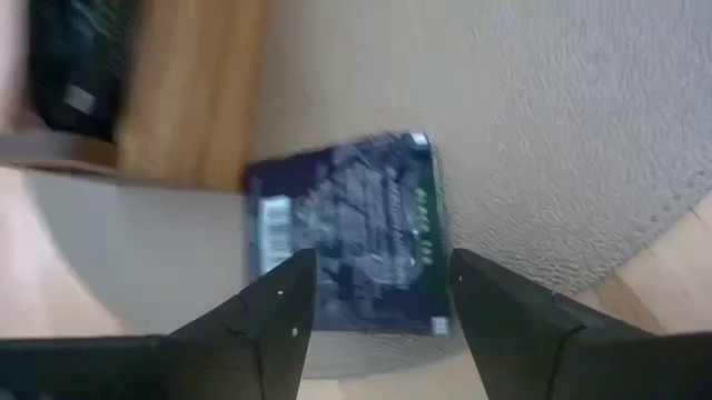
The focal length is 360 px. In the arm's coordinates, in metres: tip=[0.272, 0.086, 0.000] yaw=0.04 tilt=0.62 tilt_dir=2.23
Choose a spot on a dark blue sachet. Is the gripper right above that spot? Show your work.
Dark blue sachet: at (347, 228)
Spot straight below the gripper: (390, 262)
Gap right in the image ≈ -0.015 m
Gap up in the image ≈ 0.012 m
Image right, in the arm's axes = (cos(yaw), sin(yaw)) = (cos(0.04), sin(0.04)) = (0.999, 0.040)
Image up, in the arm's axes = (-sin(yaw), cos(yaw)) = (-0.040, 0.999)
Move = gap right × image right + gap up × image up = -0.015 × (0.999, 0.040) + 0.012 × (-0.040, 0.999) = (-0.015, 0.011) m
New position = tip + move = (0.272, 0.086) + (-0.015, 0.011) = (0.257, 0.097) m
Distance to move = √((-0.015)² + 0.011²) = 0.019 m
Lined up (within 0.02 m)? 0.019 < 0.02, so yes
